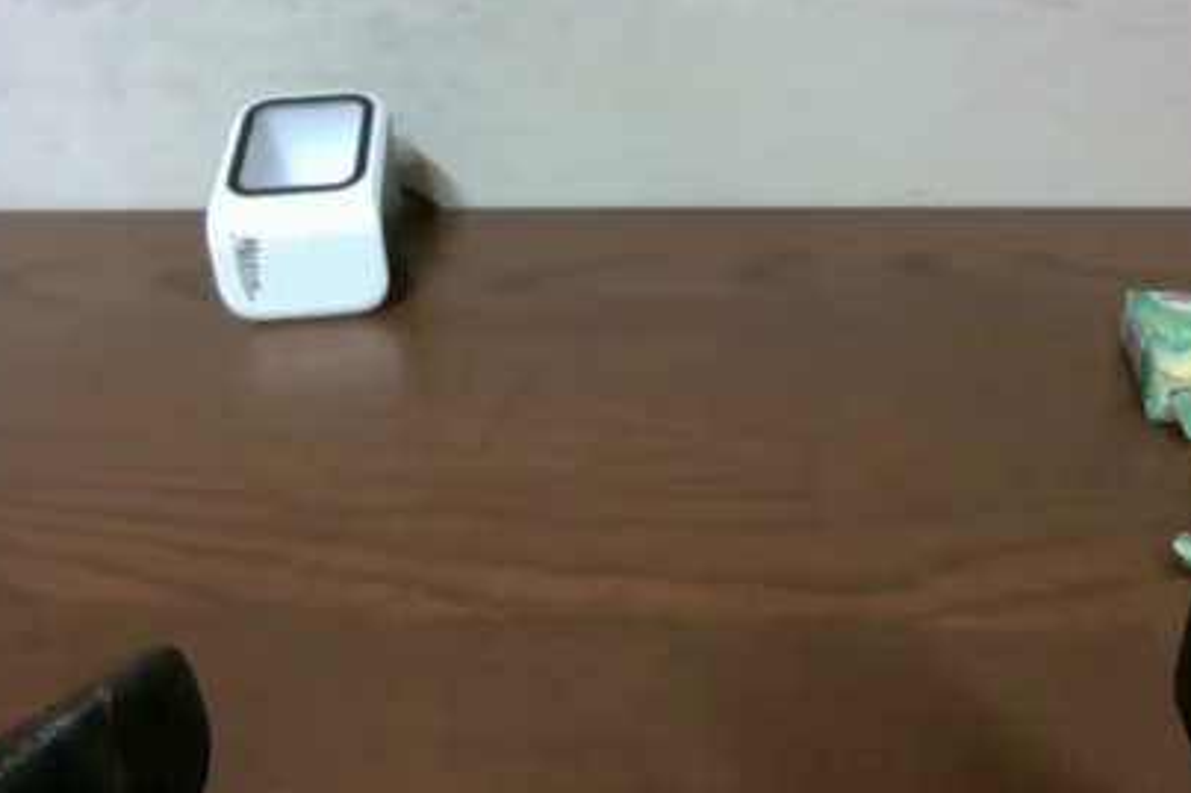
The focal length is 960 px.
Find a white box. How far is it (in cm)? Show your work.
Location: (302, 204)
Edge pixels: (302, 95), (302, 316)
Span in the image = 316 - 95 = 221 px
True span ≈ 12.1 cm
Depth = focal length * true span / span in the image = 960 * 12.1 / 221 = 52.6 cm
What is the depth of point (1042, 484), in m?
0.376
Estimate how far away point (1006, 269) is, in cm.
53.5
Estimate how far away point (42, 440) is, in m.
0.419
